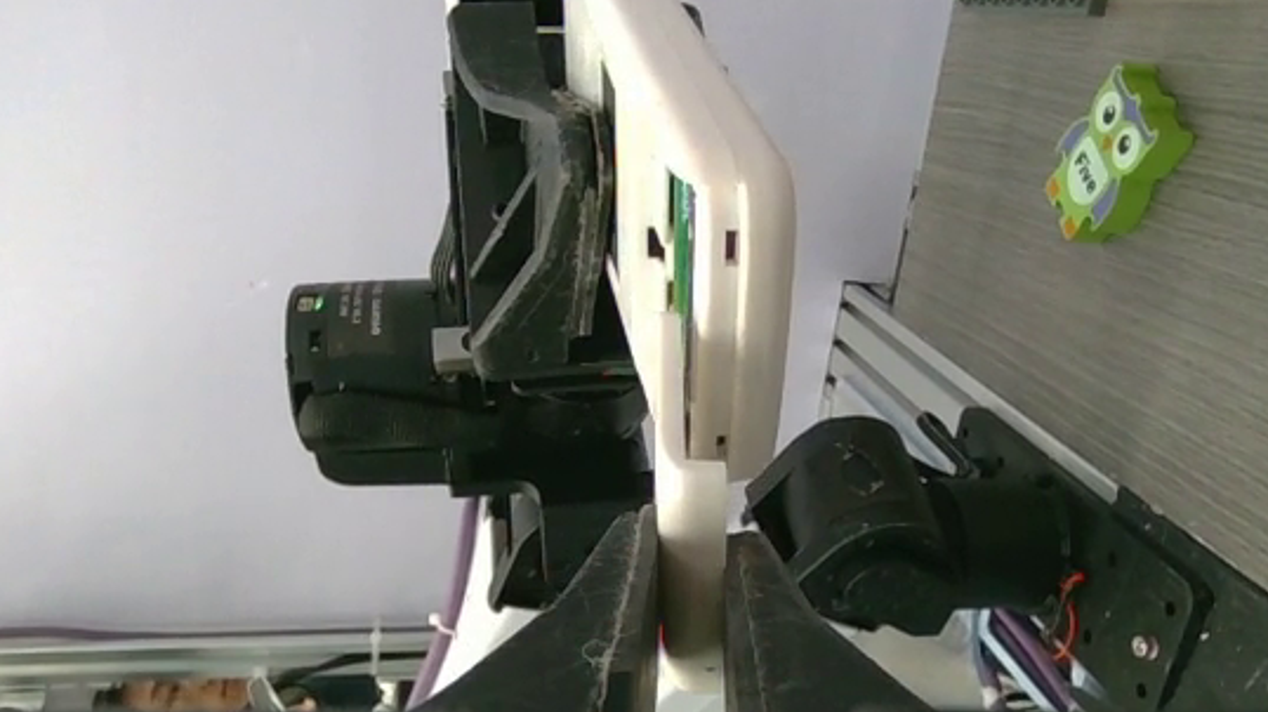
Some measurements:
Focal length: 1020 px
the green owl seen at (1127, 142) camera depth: 17 in.
